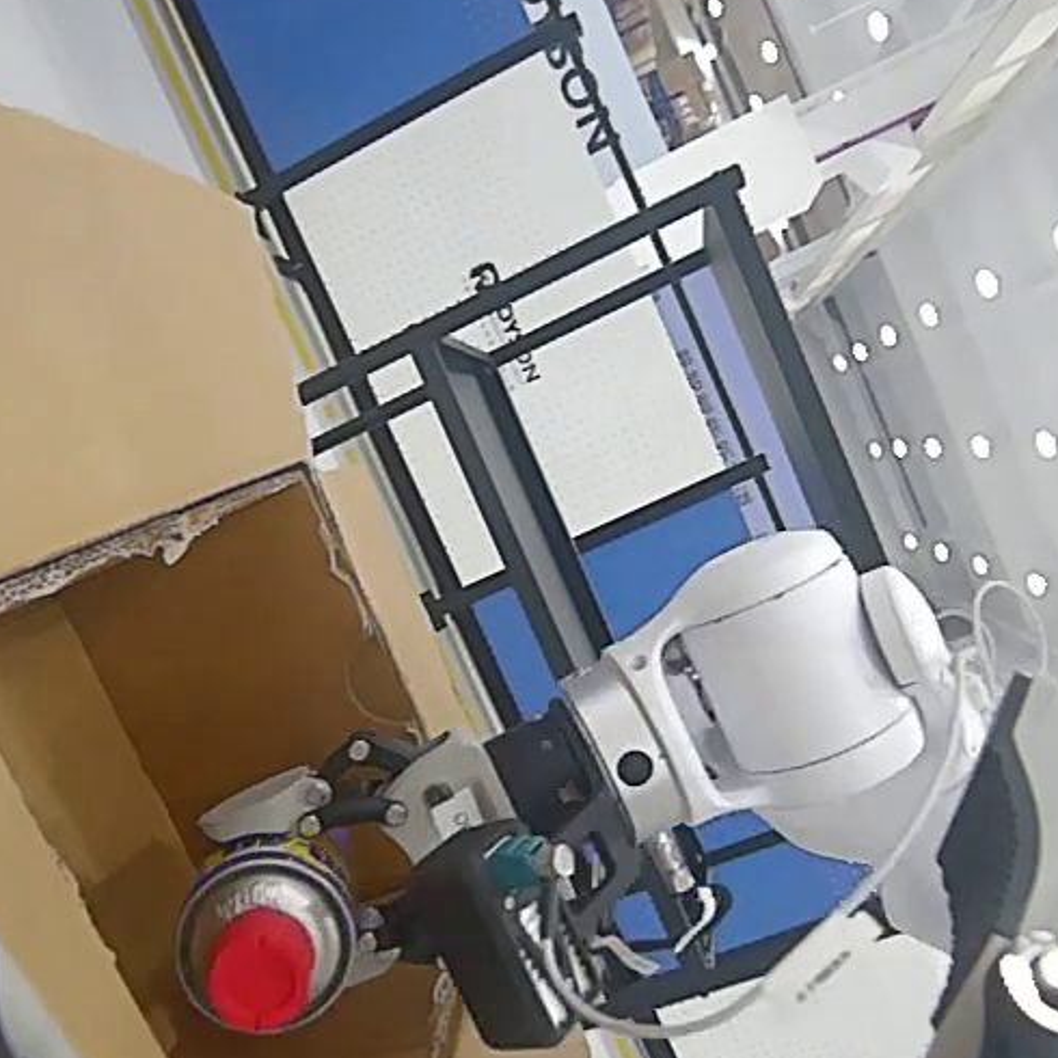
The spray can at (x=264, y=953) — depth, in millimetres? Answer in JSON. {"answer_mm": 352}
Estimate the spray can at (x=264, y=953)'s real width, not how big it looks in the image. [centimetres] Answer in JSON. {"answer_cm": 6.2}
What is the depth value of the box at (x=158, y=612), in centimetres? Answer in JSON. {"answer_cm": 53.3}
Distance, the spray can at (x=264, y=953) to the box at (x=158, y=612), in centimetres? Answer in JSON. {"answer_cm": 23.8}
